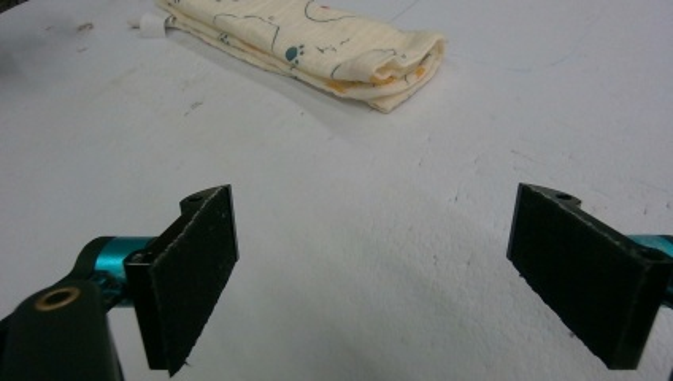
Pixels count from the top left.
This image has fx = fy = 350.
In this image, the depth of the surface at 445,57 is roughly 0.236 metres.
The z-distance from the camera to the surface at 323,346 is 0.132 metres.
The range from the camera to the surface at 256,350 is 0.135 metres.
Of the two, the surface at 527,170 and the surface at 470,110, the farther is the surface at 470,110.
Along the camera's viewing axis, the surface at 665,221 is 0.142 metres out.
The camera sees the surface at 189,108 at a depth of 0.245 metres.
